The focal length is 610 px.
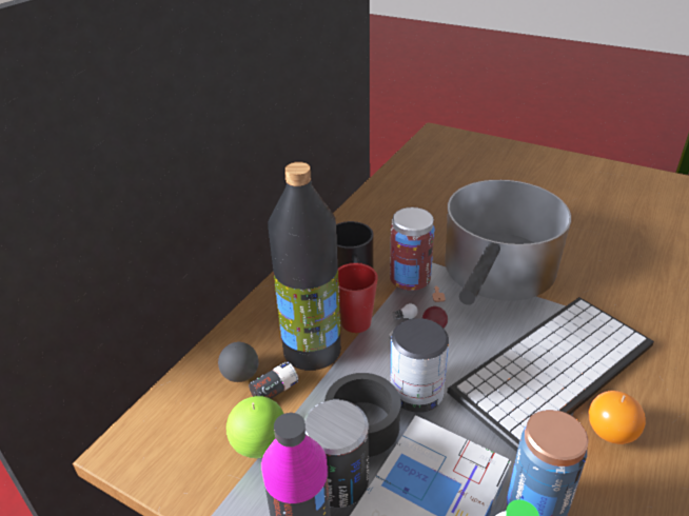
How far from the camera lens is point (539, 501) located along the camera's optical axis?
2.148ft

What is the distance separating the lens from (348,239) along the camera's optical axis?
3.489 feet

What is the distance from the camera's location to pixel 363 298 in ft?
2.978

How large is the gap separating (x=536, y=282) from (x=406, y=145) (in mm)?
583

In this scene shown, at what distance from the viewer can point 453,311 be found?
3.256ft

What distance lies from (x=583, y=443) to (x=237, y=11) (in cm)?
87.8

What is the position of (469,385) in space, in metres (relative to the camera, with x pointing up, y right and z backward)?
(-0.176, 0.172, -0.846)

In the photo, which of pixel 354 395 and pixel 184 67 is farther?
pixel 184 67

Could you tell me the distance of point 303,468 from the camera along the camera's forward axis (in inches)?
23.46

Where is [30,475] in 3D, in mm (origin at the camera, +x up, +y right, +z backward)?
(-336, -486, -961)

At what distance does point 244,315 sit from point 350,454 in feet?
1.277

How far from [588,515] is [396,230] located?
1.552 feet

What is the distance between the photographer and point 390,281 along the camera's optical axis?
105.7cm

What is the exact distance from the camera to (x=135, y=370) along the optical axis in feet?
3.632

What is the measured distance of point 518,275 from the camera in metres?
0.975

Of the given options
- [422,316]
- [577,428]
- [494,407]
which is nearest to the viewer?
[577,428]

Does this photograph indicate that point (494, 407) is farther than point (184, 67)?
No
